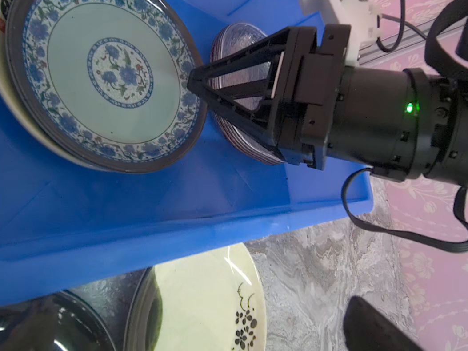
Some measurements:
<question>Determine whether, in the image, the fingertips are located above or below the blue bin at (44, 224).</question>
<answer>Below.</answer>
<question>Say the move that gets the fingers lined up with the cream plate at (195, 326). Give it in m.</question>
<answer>Left 0.003 metres, then down 0.152 metres.</answer>
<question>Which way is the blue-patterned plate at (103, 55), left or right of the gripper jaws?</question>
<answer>Left.</answer>
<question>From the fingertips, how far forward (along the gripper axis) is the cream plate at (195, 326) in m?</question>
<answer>0.096 metres.</answer>
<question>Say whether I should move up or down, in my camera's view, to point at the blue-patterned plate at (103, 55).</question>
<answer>Up.</answer>
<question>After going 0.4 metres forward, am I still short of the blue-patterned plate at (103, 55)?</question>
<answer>No.</answer>
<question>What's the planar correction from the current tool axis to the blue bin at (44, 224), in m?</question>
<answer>Left 0.096 metres, then down 0.038 metres.</answer>
